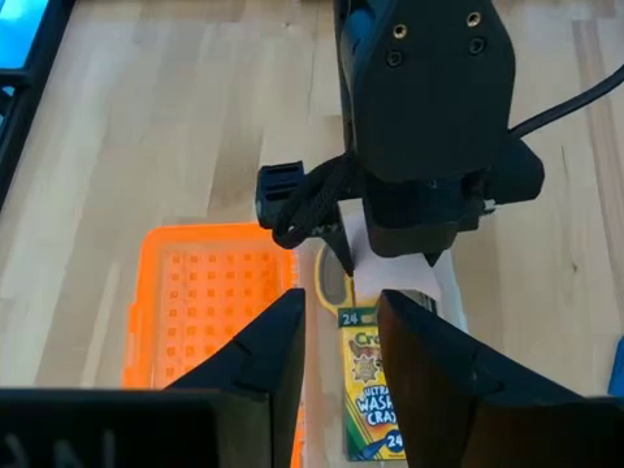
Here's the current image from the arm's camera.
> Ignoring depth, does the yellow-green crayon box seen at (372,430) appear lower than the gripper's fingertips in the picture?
Yes.
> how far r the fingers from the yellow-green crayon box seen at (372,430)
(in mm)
236 millimetres.
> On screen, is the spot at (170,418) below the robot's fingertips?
Yes.
